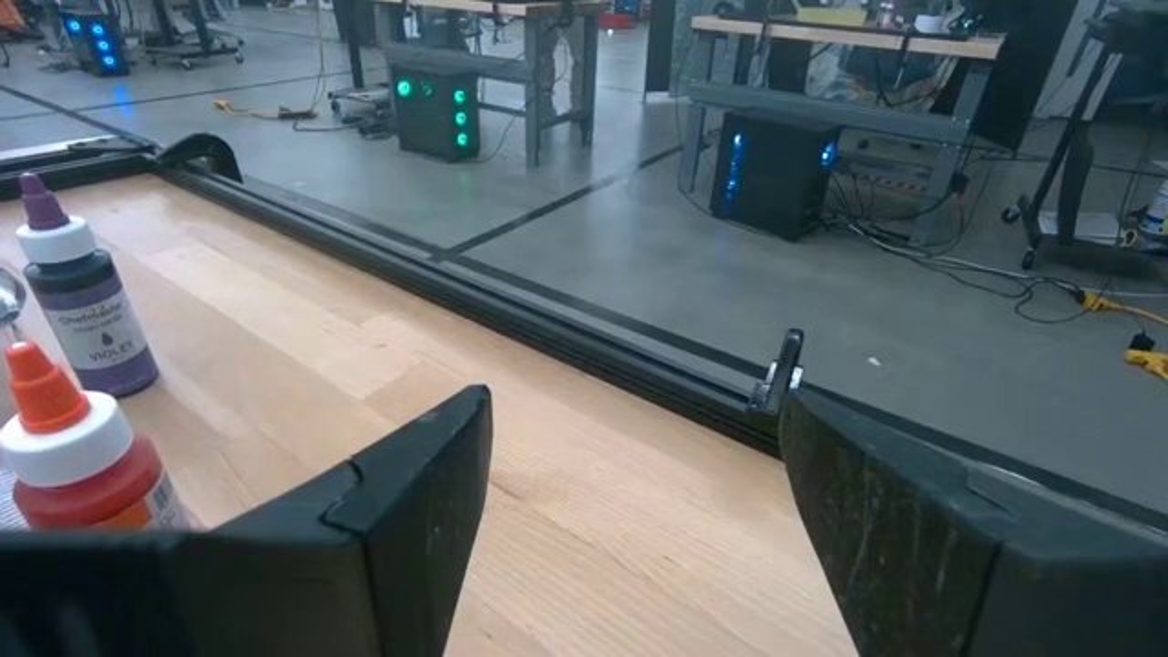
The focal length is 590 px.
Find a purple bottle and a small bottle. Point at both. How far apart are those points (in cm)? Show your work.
Purple bottle: pixel (70, 272), depth ≈ 28.7 cm
Small bottle: pixel (86, 464), depth ≈ 16.9 cm
Gap in the image plane ≈ 12.8 cm
Depth gap = 28.7 − 16.9 = 11.8 cm
Straight-line distance = √(gap in the image plane² + depth gap²) = √(12.8² + 11.8²) = 17.4 cm
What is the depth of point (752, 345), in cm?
192.6
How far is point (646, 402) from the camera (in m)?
0.33
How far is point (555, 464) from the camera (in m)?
0.28
